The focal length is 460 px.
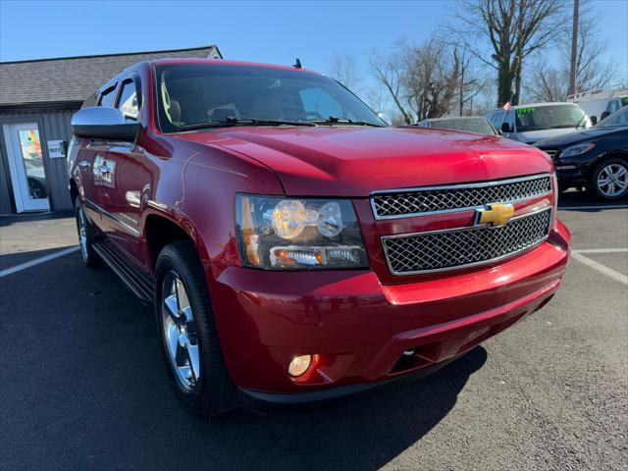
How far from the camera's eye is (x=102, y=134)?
2.87 m

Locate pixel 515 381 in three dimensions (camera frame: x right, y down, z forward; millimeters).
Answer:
(1111, 803, 2561)

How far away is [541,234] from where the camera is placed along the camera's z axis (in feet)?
7.71

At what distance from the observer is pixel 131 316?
3732mm

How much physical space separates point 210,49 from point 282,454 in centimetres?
1391

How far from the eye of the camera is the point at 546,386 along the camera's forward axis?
8.20ft

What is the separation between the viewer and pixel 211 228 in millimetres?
1853

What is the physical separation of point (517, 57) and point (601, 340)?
117ft

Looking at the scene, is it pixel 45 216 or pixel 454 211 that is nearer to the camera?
pixel 454 211

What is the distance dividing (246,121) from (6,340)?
94.0 inches

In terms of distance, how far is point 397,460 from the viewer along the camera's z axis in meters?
1.97

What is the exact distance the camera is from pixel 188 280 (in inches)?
79.2

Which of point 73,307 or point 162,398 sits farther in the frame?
point 73,307

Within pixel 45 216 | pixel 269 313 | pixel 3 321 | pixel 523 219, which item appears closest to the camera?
pixel 269 313

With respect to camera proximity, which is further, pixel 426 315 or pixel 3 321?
pixel 3 321

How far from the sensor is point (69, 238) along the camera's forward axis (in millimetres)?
7688

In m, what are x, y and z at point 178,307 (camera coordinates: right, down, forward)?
(-0.70, 0.37, 2.40)

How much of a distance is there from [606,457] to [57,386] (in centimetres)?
279

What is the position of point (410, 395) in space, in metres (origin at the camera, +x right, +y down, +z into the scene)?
(0.51, 0.85, 2.46)

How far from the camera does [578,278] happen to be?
4.28 meters

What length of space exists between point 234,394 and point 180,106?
175cm

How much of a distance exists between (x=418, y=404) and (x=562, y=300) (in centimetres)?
205

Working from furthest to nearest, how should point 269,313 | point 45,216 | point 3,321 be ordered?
point 45,216, point 3,321, point 269,313
